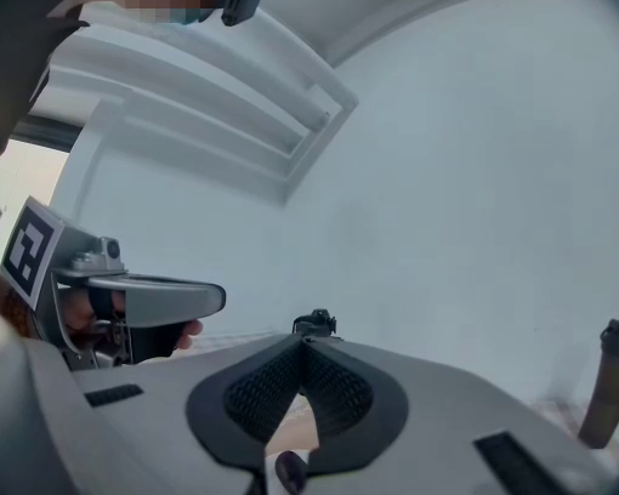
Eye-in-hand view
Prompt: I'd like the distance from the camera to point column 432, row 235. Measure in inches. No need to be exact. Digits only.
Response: 19

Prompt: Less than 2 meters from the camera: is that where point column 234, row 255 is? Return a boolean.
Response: true

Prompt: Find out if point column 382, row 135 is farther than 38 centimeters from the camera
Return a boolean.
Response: true

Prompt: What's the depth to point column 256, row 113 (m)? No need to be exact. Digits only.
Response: 0.86

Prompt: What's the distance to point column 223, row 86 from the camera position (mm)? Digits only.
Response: 677

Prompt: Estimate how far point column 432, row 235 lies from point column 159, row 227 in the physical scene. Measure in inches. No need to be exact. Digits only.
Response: 39

